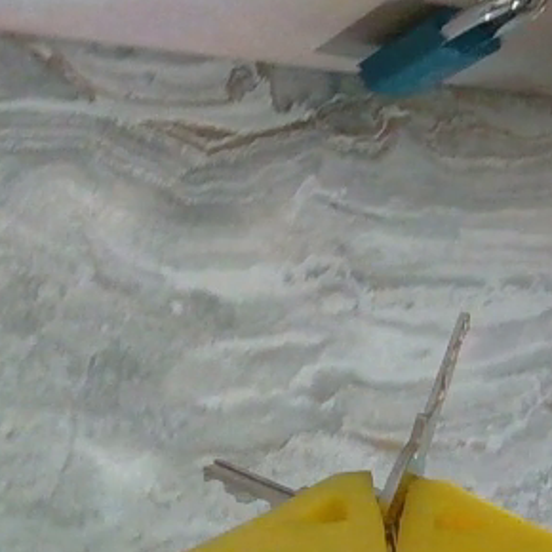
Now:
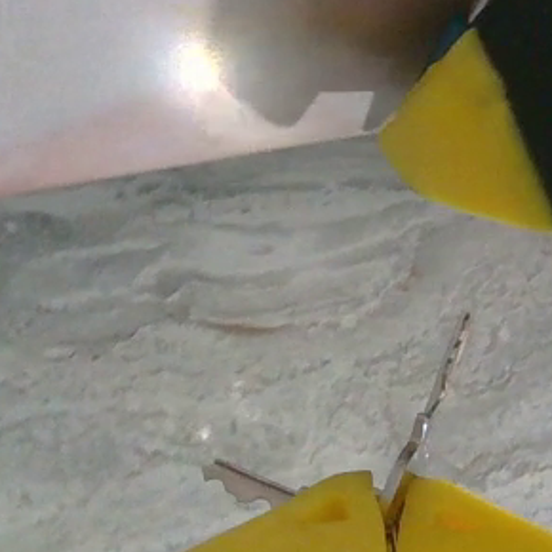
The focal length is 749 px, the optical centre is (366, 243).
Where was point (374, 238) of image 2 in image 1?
[527, 347]
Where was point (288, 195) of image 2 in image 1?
[451, 290]
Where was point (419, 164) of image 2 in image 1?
moved
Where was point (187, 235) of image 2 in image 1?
[349, 330]
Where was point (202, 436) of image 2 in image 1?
out of view
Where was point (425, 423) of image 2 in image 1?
out of view
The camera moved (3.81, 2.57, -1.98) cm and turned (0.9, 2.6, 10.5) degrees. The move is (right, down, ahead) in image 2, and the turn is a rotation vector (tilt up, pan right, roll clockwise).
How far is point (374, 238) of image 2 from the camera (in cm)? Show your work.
Same point in image 1: (527, 347)
Lens distortion: small
Without the rotation = (527, 347) rotated by (-0.9, -2.6, -10.5) degrees = (509, 330)
Disparity in x = 509 - 374 = 135 px
Pixels from centre = 509 - 366 = 143 px
Depth = (focal length * move right - pixels from centre * move ahead) / disparity = (749 * 3.81 - 143 * (-1.98)) / 135 = (2853.69 - (-283.14)) / 135 = 3136.83 / 135 = 23.2 cm
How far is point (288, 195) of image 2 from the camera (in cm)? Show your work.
Same point in image 1: (451, 290)
Lens distortion: small
Without the rotation = (451, 290) rotated by (-0.9, -2.6, -10.5) degrees = (425, 288)
Disparity in x = 425 - 288 = 137 px
Pixels from centre = 425 - 366 = 59 px
Depth = (focal length * move right - pixels from centre * move ahead) / disparity = (749 * 3.81 - 59 * (-1.98)) / 137 = (2853.69 - (-116.82)) / 137 = 2970.51 / 137 = 21.7 cm
